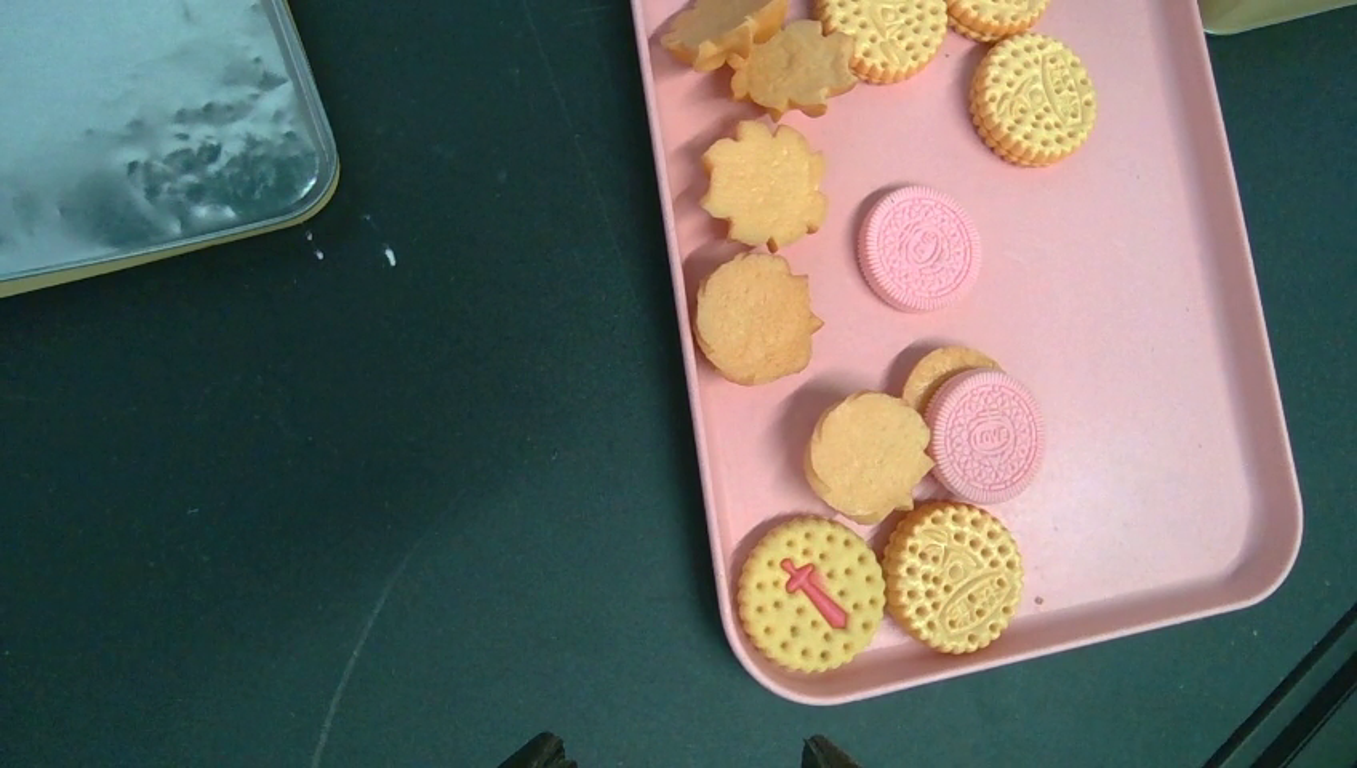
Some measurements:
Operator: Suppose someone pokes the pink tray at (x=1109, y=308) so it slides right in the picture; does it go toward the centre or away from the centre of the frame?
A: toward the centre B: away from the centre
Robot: B: away from the centre
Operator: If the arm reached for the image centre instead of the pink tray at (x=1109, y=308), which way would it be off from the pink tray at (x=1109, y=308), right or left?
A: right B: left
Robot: B: left
